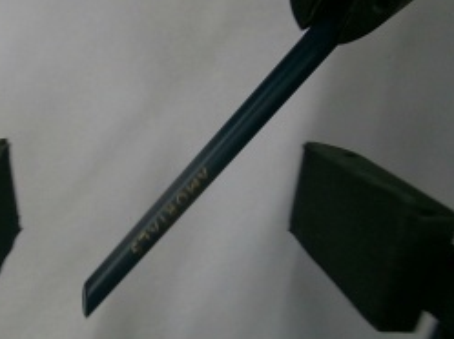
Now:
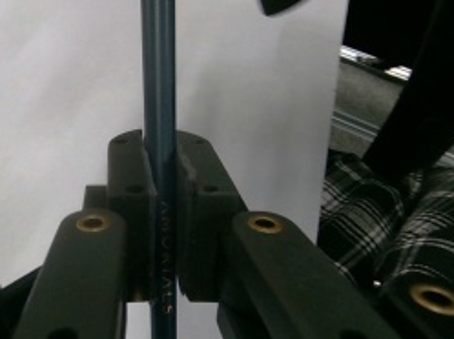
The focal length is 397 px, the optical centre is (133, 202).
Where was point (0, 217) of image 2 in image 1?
[89, 192]
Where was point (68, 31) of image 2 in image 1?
out of view
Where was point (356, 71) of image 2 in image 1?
out of view
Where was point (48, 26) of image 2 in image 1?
out of view
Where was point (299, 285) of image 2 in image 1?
on the gripper
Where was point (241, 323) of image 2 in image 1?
on the gripper
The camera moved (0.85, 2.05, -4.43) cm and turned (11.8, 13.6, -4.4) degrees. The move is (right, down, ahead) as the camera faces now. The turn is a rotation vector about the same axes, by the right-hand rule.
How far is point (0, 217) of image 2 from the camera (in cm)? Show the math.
Same point in image 1: (89, 192)
Lens distortion: small
With the camera's turn undone = (89, 192) rotated by (-11.8, -13.6, 4.4) degrees = (-15, 269)
Parallax in y = 269 - 217 = 52 px
Pixels from centre = 269 - 202 = 67 px
Depth = (focal length · move down - pixels from centre · move ahead) / parallax = (397 · 2.05 - 67 · (-4.43)) / 52 = (813.85 - (-296.81)) / 52 = 1110.66 / 52 = 21.4 cm
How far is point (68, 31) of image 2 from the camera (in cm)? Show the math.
Same point in image 1: out of view, so can't triangulate
Estimated depth ≈ 30.7 cm
